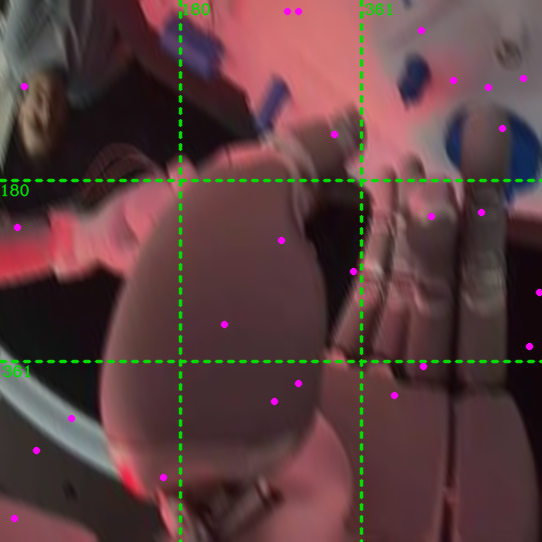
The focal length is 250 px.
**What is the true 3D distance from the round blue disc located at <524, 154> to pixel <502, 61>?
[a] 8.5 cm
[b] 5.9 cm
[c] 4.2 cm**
b

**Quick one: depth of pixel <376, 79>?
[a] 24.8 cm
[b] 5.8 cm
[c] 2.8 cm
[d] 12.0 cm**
d

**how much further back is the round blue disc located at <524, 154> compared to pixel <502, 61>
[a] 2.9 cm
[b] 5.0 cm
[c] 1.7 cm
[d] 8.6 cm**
a

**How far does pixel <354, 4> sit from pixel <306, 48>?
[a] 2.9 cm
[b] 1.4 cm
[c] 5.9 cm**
c

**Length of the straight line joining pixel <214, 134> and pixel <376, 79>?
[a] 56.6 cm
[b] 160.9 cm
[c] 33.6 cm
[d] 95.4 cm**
a

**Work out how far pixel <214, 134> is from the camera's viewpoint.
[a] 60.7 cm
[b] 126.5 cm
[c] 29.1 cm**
a

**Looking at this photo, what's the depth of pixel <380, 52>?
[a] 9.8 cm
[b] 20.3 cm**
a

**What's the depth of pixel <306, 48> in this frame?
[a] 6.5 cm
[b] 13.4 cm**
b

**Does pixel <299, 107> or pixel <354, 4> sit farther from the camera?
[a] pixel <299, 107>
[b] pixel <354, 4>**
a

